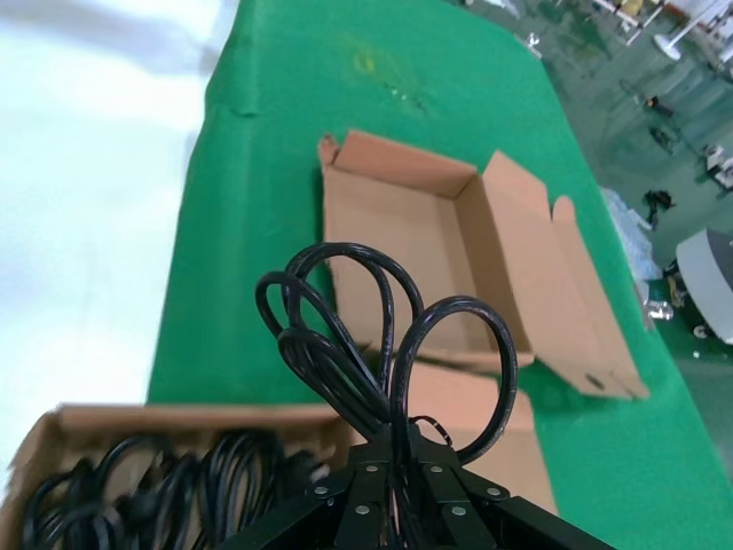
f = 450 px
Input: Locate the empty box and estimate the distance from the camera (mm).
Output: (433, 246), 527 millimetres
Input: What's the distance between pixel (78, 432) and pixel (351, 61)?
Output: Approximately 568 millimetres.
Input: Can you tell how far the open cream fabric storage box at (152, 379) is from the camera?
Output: I don't see the open cream fabric storage box anywhere in the frame.
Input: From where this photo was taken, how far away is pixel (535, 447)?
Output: Estimated at 443 millimetres.
